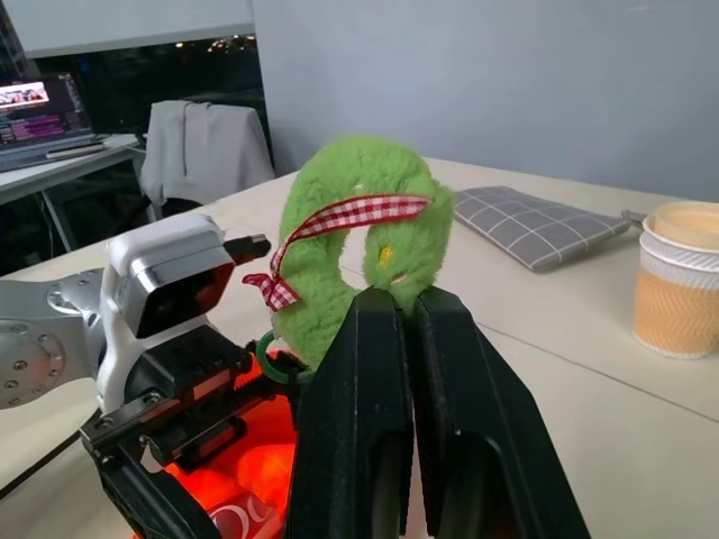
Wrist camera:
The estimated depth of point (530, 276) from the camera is 0.437 m.
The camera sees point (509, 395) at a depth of 0.065 m.
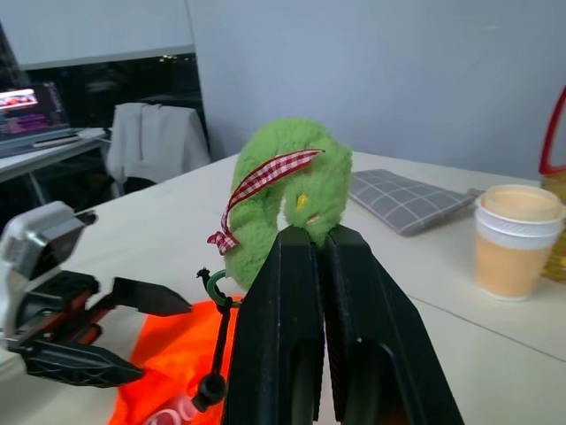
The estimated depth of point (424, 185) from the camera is 0.545 m.
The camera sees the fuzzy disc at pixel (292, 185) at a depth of 0.100 m.
